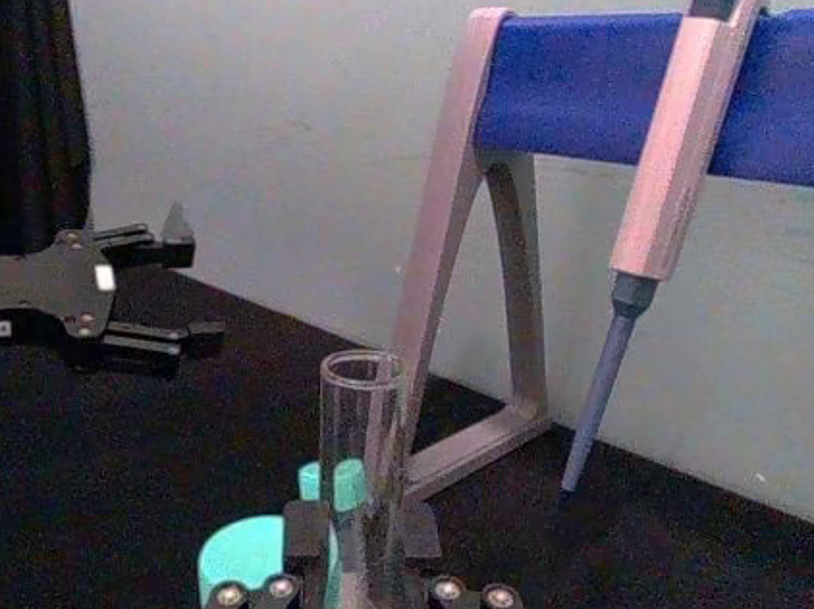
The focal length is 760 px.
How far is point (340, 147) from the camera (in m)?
0.651
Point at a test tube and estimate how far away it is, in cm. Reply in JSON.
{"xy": [348, 476], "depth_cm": 14.0}
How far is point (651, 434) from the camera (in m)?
0.486
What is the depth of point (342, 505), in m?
0.141
